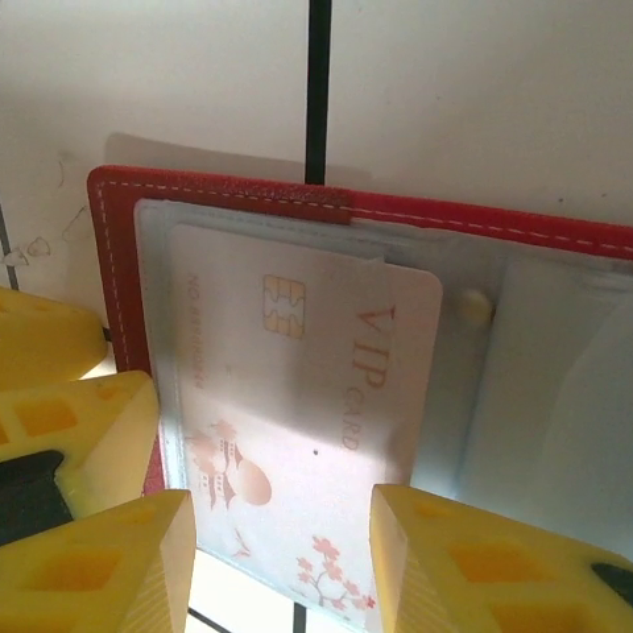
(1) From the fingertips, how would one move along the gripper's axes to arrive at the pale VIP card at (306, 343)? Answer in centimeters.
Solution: Move 0.5 cm right, 2.5 cm up and 1.7 cm forward.
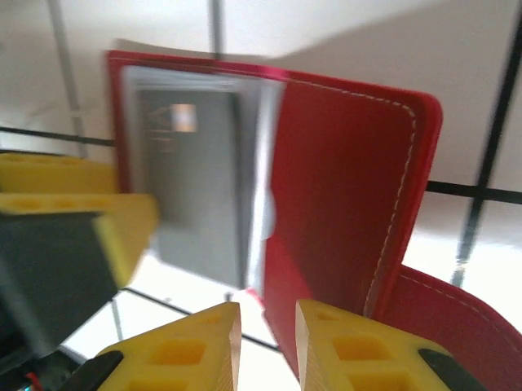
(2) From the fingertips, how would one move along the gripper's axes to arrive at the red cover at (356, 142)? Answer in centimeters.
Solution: Move 2.7 cm right, 4.3 cm up and 2.9 cm forward.
